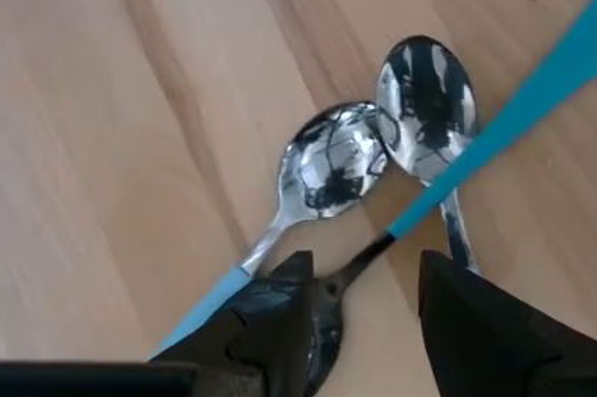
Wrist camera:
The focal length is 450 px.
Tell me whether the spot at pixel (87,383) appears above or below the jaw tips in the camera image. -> below
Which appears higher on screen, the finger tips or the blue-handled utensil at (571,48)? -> the blue-handled utensil at (571,48)
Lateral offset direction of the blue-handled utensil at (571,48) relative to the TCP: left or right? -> right
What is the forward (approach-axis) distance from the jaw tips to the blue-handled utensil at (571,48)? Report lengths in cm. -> 3.9
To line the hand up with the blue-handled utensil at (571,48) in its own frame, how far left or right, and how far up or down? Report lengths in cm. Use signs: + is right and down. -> 6.1, -5.2
